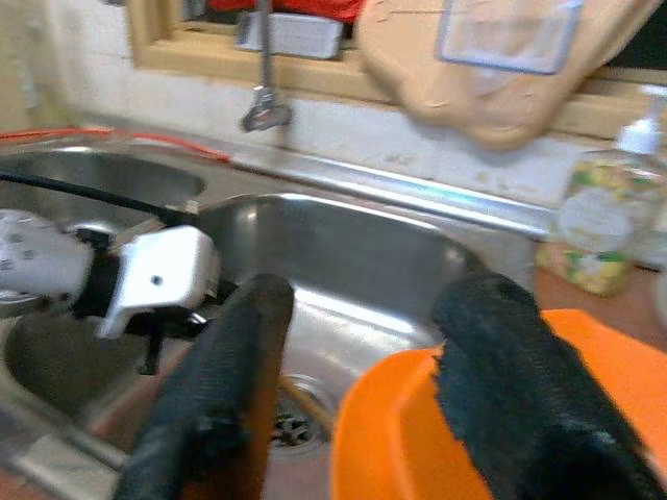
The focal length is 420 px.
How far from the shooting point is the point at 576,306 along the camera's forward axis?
36.6 cm

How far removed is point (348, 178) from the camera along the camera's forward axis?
1.836 ft

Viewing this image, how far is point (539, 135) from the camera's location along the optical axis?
47.3 centimetres

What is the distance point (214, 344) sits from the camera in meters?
0.069

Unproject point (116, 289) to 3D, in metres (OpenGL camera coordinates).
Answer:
(-0.133, -0.026, -0.255)

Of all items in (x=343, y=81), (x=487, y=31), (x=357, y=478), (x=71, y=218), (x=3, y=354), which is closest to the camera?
(x=357, y=478)

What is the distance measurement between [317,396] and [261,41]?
43.4 cm

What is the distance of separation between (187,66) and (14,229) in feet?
1.644

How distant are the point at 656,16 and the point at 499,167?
0.213 meters

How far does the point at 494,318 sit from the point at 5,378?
292 mm

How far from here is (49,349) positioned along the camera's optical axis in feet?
1.096

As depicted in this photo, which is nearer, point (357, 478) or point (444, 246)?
point (357, 478)

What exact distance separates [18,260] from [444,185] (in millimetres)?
444

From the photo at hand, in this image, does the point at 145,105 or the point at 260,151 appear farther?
the point at 145,105

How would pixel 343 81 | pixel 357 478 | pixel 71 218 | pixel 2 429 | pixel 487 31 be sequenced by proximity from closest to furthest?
pixel 357 478 < pixel 2 429 < pixel 487 31 < pixel 343 81 < pixel 71 218

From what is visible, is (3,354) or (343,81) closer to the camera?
(3,354)

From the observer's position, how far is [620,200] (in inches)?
13.75

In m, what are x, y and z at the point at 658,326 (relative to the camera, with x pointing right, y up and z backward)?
(0.269, -0.066, -0.345)

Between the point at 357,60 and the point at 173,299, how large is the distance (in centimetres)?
45.4

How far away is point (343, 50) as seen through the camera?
58.2 centimetres

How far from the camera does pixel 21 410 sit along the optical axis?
227 millimetres

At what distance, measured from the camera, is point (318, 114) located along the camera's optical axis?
22.69 inches

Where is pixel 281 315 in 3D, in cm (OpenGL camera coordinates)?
(-1.1, -1.4, -8.6)
